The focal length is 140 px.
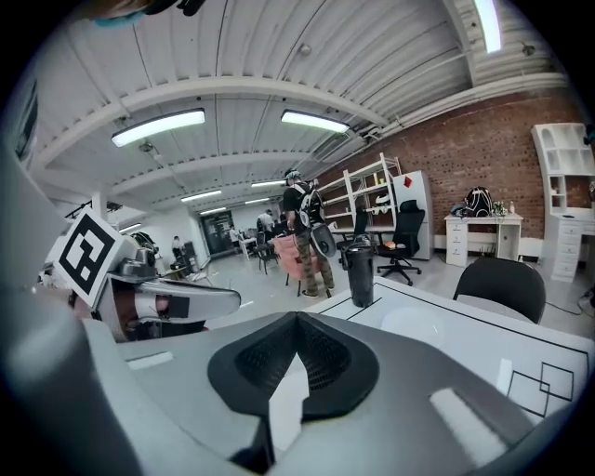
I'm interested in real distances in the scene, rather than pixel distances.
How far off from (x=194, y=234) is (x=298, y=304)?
511.8 centimetres

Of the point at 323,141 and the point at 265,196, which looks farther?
the point at 265,196

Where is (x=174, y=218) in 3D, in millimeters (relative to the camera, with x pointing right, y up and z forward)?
(-4573, 912, 4204)

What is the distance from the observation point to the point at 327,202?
149.81 inches

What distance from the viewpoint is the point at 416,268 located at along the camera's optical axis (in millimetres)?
1667

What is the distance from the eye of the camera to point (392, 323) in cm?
28.9

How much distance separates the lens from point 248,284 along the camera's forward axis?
2846mm

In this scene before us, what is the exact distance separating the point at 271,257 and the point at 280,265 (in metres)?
0.39

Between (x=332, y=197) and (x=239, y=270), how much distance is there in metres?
3.62

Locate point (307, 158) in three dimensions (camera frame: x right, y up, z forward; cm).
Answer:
(25.9, 225.5, 344.1)

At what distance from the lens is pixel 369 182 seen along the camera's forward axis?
3.07 meters

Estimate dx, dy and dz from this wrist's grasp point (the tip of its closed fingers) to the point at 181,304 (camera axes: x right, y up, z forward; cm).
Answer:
(-9.8, -0.3, -0.7)

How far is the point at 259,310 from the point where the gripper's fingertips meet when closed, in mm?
2065

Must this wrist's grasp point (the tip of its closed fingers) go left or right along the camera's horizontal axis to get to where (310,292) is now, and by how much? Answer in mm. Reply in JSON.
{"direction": "right", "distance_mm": 193}

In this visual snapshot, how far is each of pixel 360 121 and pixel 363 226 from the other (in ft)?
7.28

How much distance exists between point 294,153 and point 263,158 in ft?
2.73

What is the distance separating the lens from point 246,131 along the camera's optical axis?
2.06m

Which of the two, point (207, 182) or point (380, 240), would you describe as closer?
point (380, 240)

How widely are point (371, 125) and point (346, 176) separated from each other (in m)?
1.22

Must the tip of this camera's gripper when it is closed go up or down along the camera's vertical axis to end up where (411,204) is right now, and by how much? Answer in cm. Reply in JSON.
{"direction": "up", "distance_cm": 62.5}

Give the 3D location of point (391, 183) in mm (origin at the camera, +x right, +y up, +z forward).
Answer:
(1728, 1082, 2190)

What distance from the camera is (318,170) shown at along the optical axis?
450.9cm

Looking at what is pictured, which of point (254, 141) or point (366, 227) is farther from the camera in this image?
point (366, 227)

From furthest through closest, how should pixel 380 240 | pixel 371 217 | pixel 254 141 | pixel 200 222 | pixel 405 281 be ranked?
1. pixel 200 222
2. pixel 371 217
3. pixel 254 141
4. pixel 380 240
5. pixel 405 281

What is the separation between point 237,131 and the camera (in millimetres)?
1976

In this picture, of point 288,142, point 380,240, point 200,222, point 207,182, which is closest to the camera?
point 380,240

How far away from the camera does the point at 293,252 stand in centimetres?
238.6
